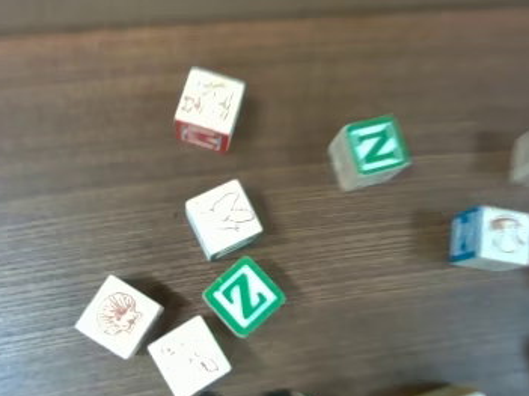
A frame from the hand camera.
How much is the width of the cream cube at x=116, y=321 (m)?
0.029
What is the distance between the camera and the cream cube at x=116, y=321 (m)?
0.232
